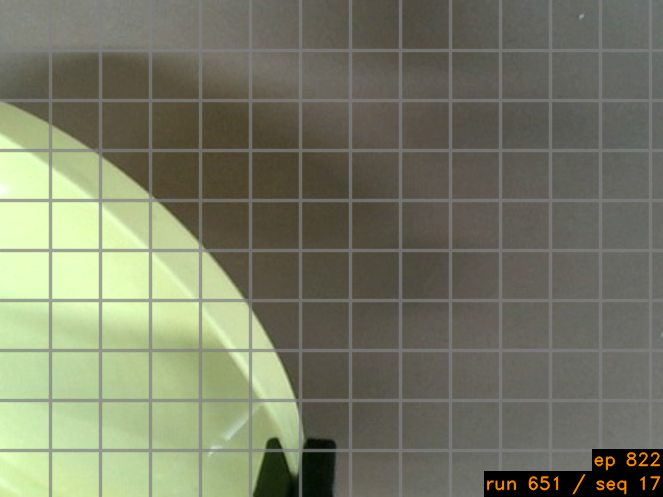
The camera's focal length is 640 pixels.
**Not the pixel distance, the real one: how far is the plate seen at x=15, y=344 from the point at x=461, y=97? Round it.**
6 inches

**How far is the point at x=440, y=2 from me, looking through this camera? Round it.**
8 inches

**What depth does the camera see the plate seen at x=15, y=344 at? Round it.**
7 inches

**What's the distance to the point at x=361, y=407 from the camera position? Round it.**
11 inches

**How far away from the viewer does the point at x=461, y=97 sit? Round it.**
9 inches

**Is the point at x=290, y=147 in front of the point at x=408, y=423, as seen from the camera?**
Yes

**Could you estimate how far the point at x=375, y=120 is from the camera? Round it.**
9 inches

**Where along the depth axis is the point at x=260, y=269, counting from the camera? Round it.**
10 inches

